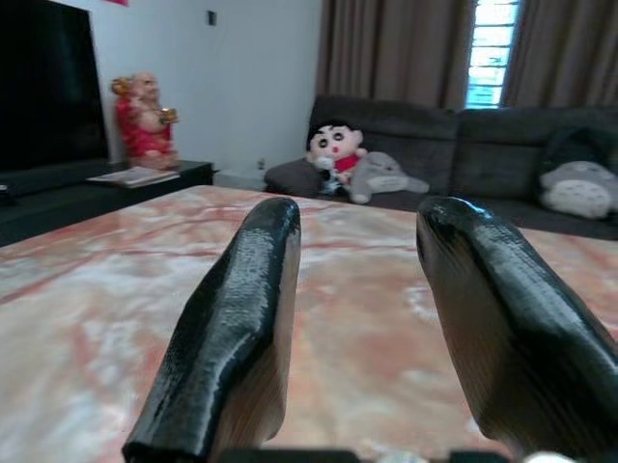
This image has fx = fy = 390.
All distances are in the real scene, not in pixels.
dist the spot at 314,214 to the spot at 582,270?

15.9in

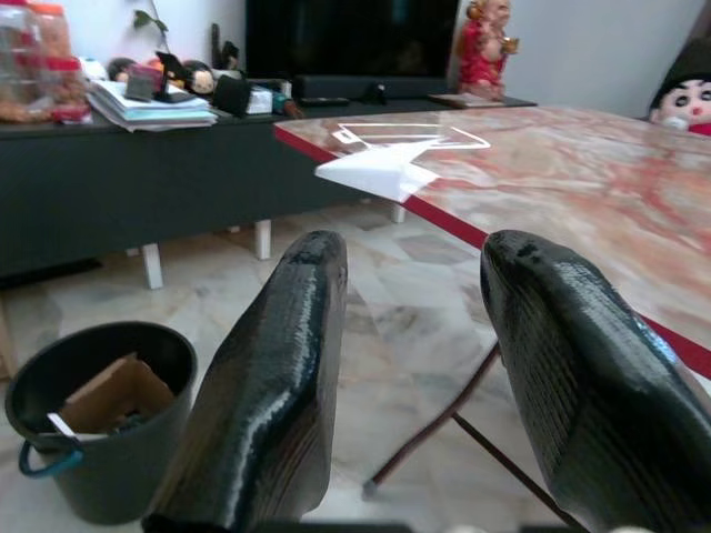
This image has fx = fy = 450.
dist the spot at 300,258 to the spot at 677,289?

13.9in

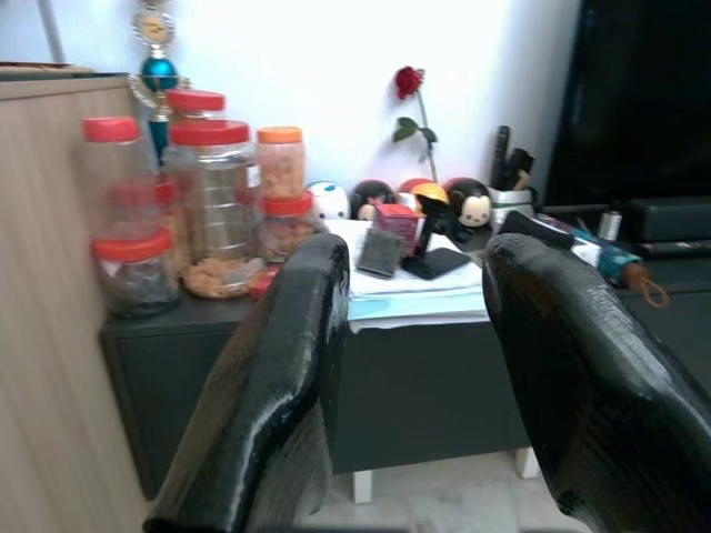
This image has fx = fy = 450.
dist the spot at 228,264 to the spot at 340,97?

17.3in

